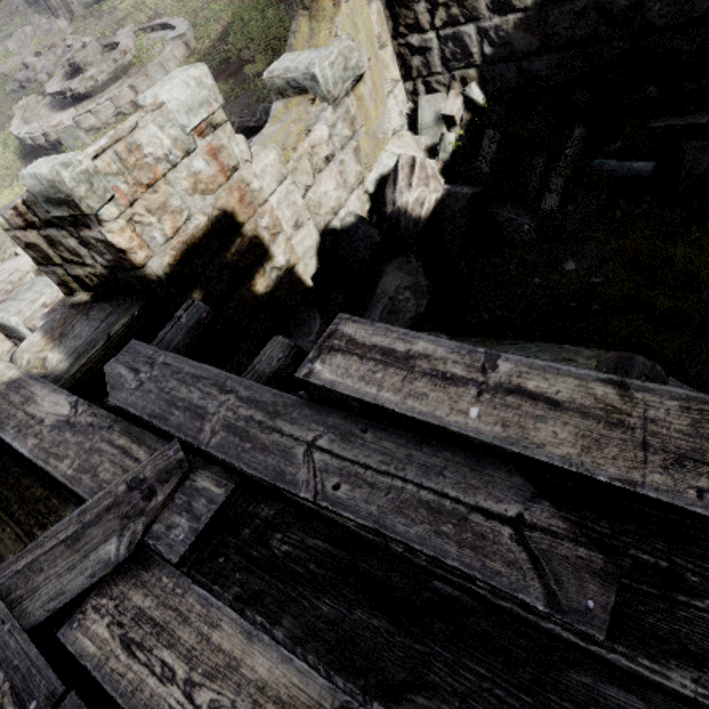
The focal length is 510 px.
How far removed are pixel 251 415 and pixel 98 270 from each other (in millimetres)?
2026

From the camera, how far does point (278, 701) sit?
4.72ft

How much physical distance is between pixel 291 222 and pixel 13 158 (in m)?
15.6

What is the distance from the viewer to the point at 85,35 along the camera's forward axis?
2130 cm

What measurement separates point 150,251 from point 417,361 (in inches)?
83.1

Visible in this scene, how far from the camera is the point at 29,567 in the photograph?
6.49 feet

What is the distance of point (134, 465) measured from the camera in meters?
2.22

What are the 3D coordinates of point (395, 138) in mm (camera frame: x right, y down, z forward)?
(501, -2721, 6294)

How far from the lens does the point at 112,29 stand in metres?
19.7

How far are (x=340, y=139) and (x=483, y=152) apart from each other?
5.53 feet

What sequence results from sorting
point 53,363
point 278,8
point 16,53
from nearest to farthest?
point 53,363 → point 278,8 → point 16,53

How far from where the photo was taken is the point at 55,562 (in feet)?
6.42

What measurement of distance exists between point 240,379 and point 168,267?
141 cm

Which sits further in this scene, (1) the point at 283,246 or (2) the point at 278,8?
(2) the point at 278,8

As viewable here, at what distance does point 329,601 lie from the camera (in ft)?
5.23

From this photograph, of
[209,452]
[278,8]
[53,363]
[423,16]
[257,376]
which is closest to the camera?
[209,452]

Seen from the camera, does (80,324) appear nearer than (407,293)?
Yes

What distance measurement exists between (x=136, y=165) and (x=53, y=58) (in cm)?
2279

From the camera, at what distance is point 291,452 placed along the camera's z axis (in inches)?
77.9

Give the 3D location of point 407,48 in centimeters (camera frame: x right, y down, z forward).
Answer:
(63, -368, 597)

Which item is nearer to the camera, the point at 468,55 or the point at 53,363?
the point at 53,363

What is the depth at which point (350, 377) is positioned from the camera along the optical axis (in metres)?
2.01

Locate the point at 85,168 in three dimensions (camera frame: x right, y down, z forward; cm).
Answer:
(-151, -105, 275)
